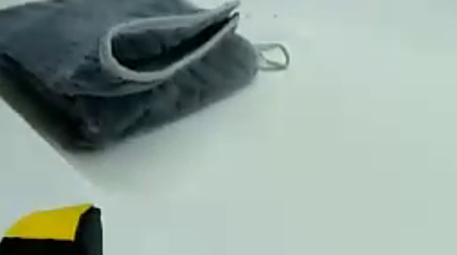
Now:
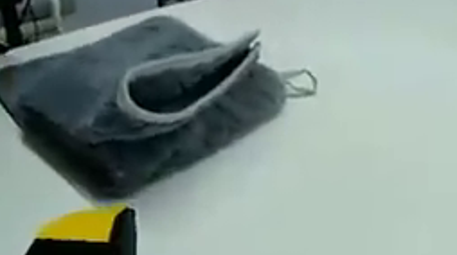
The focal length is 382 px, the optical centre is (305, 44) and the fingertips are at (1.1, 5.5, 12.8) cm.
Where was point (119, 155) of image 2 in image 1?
[95, 110]
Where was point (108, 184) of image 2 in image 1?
[81, 137]
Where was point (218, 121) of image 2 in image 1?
[191, 85]
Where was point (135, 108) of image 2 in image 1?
[116, 65]
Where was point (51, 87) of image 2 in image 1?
[30, 36]
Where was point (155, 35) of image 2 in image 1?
out of view
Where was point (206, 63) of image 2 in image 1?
[186, 28]
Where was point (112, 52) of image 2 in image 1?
[94, 8]
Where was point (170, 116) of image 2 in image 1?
[148, 76]
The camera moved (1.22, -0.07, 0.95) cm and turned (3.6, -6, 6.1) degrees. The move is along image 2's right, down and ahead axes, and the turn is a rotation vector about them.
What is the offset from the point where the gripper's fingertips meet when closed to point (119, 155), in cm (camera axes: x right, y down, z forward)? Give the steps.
Match in image 1: (95, 110)
Lens distortion: large, but it mostly cancels out here
Without the rotation = (95, 110) rotated by (-3.6, 6, -6.1) degrees = (151, 150)
Shift in x = 151 - 119 = 32 px
Pixels from centre = 151 - 305 = -154 px
Depth = (focal length * move right - pixels from centre * move ahead) / shift = (382 * 1.22 - (-154) * 0.95) / 32 = (466.04 - (-146.3)) / 32 = 612.34 / 32 = 19.1 cm
Right of the camera ~ -10.5 cm
Down from the camera ~ 6.3 cm
Offset = (right, down, depth) - fingertips = (-10.5, 6.3, 19.1) - (1.1, 5.5, 12.8) = (-11.6, 0.8, 6.3) cm
Between the fingers? no
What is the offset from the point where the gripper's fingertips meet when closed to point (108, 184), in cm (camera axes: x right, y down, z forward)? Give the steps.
Match in image 1: (81, 137)
Lens distortion: large, but it mostly cancels out here
Without the rotation = (81, 137) rotated by (-3.6, 6, -6.1) degrees = (140, 178)
Shift in x = 140 - 108 = 32 px
Pixels from centre = 140 - 305 = -165 px
Depth = (focal length * move right - pixels from centre * move ahead) / shift = (382 * 1.22 - (-165) * 0.95) / 32 = (466.04 - (-156.75)) / 32 = 622.79 / 32 = 19.5 cm
Right of the camera ~ -11.8 cm
Down from the camera ~ 8.4 cm
Offset = (right, down, depth) - fingertips = (-11.8, 8.4, 19.5) - (1.1, 5.5, 12.8) = (-12.9, 2.9, 6.7) cm
Between the fingers? no
